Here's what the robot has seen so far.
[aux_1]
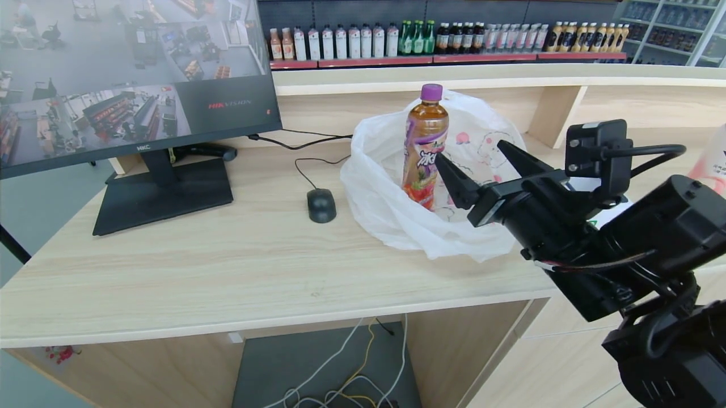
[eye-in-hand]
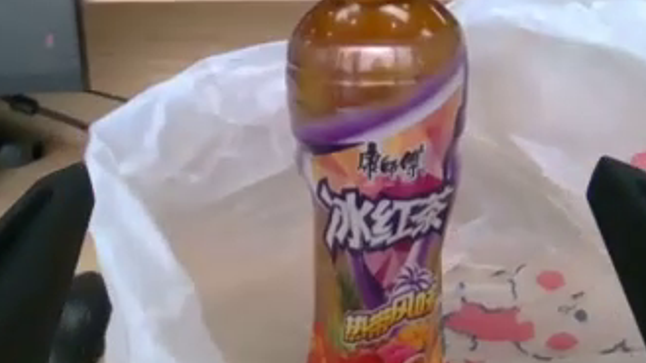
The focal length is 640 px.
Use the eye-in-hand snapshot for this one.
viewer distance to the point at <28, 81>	45.9 cm
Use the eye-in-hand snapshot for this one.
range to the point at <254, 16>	53.3 cm
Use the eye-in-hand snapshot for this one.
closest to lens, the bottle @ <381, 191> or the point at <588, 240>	The bottle @ <381, 191>
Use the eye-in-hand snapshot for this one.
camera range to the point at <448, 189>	22.9 cm
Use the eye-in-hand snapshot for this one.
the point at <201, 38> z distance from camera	56.1 cm
